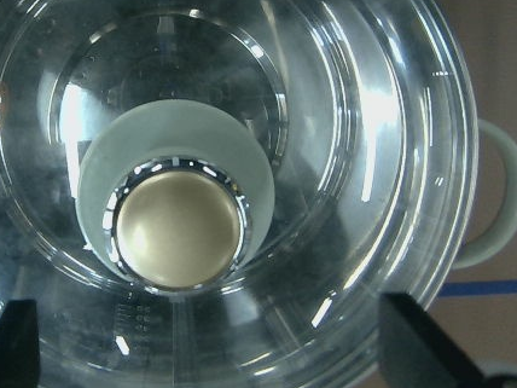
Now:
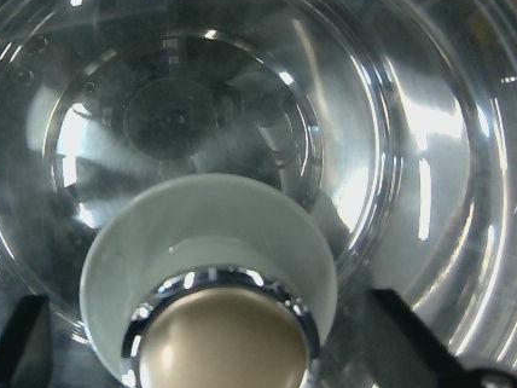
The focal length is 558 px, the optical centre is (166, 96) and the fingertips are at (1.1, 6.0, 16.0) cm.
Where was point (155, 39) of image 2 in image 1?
[148, 16]
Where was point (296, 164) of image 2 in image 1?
[265, 129]
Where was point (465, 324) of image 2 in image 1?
[385, 271]
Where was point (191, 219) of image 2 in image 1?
[162, 130]
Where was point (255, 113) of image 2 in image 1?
[231, 82]
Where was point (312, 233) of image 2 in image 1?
[258, 153]
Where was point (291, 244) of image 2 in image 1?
[240, 158]
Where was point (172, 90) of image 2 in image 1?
[161, 58]
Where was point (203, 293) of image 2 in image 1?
[168, 174]
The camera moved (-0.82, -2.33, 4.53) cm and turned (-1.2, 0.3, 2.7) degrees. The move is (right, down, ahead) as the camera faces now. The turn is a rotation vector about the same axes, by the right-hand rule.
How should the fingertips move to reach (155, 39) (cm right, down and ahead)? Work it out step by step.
Match in image 1: (148, 16)
Lens distortion: small
With the camera's turn undone = (148, 16) rotated by (1.2, -0.3, -2.7) degrees = (141, 5)
Shift in y = 5 - 39 = -34 px
Pixels from centre = 5 - 96 = -91 px
Depth = (focal length * move down - pixels from centre * move ahead) / shift = (558 * (-2.33) - (-91) * 4.53) / (-34) = (-1300.14 - (-412.23)) / (-34) = -887.91 / (-34) = 26.1 cm
Right of the camera = (x - centre x) * depth / focal length = (155 - 166) * 26.1 / 558 = -0.5 cm
Down from the camera = (y - centre y) * depth / focal length = (39 - 96) * 26.1 / 558 = -2.7 cm
Offset = (right, down, depth) - fingertips = (-0.5, -2.7, 26.1) - (1.1, 6.0, 16.0) = (-1.6, -8.7, 10.1) cm
Between the fingers? no
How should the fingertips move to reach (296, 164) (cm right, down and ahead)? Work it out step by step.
Match in image 1: (265, 129)
Lens distortion: small
With the camera's turn undone = (265, 129) rotated by (1.2, -0.3, -2.7) degrees = (263, 113)
Shift in y = 113 - 164 = -51 px
Pixels from centre = 113 - 96 = 17 px
Depth = (focal length * move down - pixels from centre * move ahead) / shift = (558 * (-2.33) - 17 * 4.53) / (-51) = (-1300.14 - 77.01) / (-51) = -1377.15 / (-51) = 27.0 cm
Right of the camera = (x - centre x) * depth / focal length = (296 - 166) * 27.0 / 558 = 6.3 cm
Down from the camera = (y - centre y) * depth / focal length = (164 - 96) * 27.0 / 558 = 3.3 cm
Offset = (right, down, depth) - fingertips = (6.3, 3.3, 27.0) - (1.1, 6.0, 16.0) = (5.2, -2.7, 11.0) cm
Between the fingers? no
